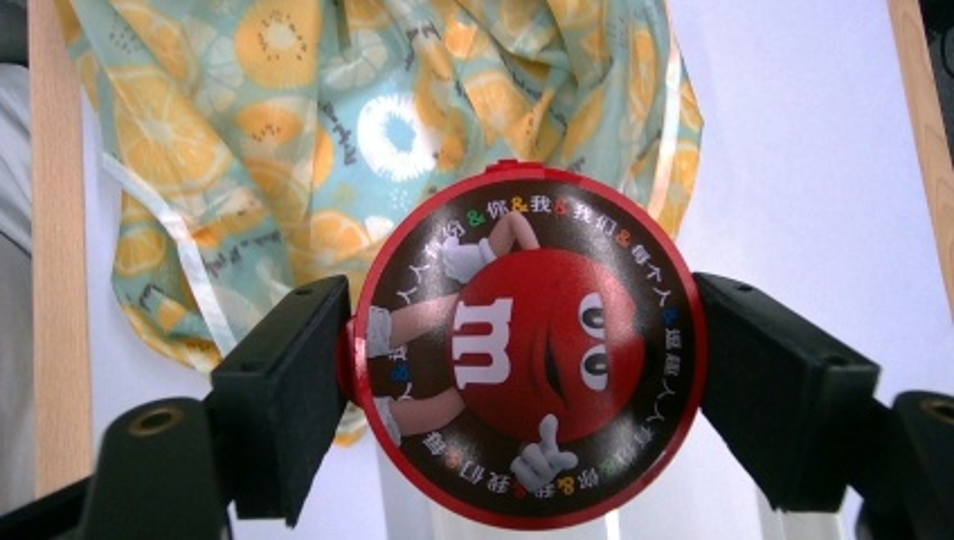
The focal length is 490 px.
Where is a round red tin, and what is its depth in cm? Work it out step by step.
Location: (525, 363)
Edge pixels: (450, 508), (609, 190)
Span in pixels = √((609 - 450)² + (508 - 190)²) = 356 px
True span ≈ 6.2 cm
Distance from the camera = focal length × true span / span in pixels = 490 × 6.2 / 356 = 8.5 cm
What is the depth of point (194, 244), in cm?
18.3
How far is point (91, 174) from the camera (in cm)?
22.5
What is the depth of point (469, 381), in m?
0.085
